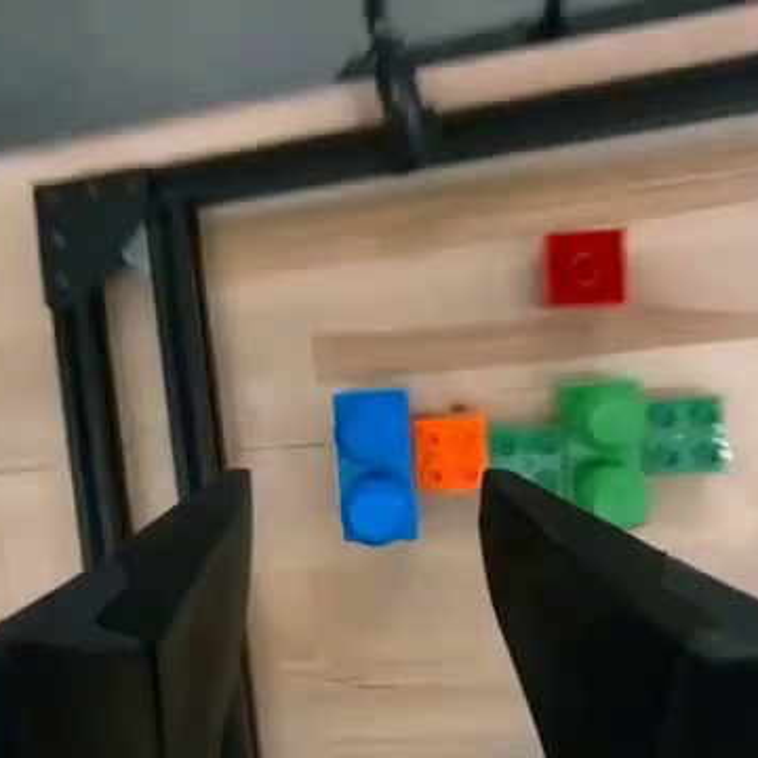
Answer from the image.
Tell me the name of whichever is farther from the gripper's fingertips, the blue brick at <373, 464> or the lone red cube at <586, 268>. lone red cube
For the lone red cube at <586, 268> to reach the green group, which vertical direction in the image does it need to move? down
The orange cube at <447, 451> is the destination. Which way should the green group be pushed: left or right? left
Toward the lone red cube at <586, 268> in the image: is the orange cube at <447, 451> moved up or down? up
